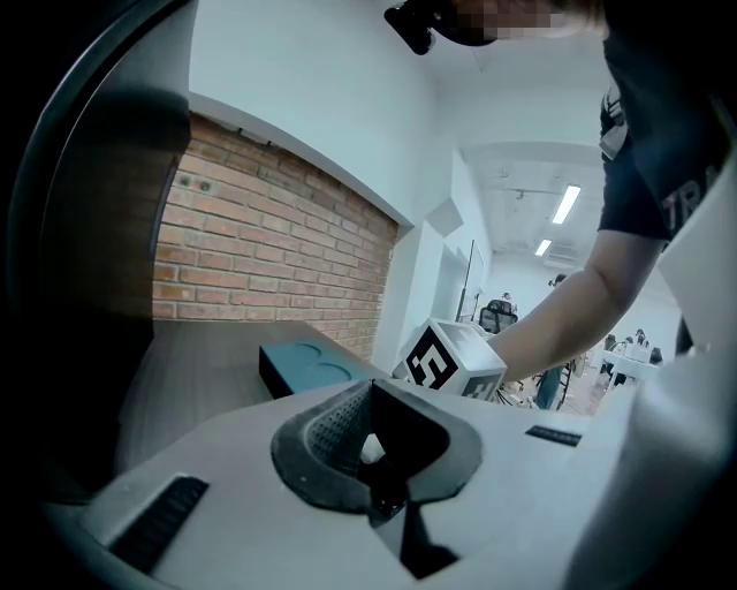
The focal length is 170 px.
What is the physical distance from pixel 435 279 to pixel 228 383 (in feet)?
4.59

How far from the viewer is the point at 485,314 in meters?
2.24

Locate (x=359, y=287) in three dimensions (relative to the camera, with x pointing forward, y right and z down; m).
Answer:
(1.010, -0.061, -0.040)

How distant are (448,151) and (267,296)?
1.43 metres

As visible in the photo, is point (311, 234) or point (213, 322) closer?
point (213, 322)

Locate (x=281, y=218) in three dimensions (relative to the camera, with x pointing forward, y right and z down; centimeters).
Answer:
(60.8, -34.7, -29.7)

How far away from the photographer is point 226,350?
14.19 inches

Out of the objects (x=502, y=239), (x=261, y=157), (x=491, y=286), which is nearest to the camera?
(x=261, y=157)

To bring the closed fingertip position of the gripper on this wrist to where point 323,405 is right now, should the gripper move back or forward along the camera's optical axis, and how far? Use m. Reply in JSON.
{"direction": "back", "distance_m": 0.039}

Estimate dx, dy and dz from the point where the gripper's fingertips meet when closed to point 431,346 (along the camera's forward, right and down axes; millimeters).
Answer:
(39, 47, -7)

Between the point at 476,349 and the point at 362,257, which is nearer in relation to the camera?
the point at 476,349

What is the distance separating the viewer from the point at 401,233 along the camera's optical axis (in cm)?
115.7

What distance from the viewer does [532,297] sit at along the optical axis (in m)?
3.83

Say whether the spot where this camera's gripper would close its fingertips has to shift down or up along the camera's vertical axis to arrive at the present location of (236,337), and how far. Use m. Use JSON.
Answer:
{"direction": "down", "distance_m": 0.077}

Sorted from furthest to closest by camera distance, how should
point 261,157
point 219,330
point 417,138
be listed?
point 417,138 → point 261,157 → point 219,330

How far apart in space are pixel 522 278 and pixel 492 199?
105.31 inches

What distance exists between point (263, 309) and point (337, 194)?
24.66 inches

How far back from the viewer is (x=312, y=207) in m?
0.69

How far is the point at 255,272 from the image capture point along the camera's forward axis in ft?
1.89

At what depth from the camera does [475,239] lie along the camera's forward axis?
2607 mm

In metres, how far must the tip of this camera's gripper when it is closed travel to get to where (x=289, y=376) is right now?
0.21

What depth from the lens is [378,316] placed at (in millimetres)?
1202

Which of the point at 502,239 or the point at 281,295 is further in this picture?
the point at 502,239

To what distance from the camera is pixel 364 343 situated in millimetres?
1144

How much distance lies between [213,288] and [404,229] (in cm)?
110.1

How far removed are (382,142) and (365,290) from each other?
836 millimetres

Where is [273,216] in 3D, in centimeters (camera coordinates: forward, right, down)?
(58.3, -36.9, -29.9)
